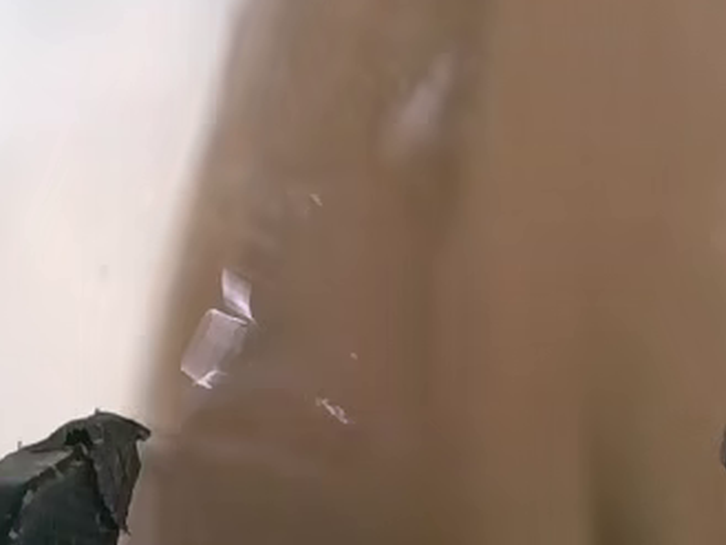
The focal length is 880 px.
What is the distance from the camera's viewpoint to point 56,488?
7.9 cm

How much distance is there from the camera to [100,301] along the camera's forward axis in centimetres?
23.0

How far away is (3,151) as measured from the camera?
26.1 centimetres

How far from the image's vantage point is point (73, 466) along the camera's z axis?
0.276ft

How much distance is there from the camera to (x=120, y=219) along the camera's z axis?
24.1cm

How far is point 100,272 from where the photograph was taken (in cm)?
23.4

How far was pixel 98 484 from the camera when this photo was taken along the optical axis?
9.0 cm

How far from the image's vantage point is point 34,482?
0.249ft

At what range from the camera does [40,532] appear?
0.074 m
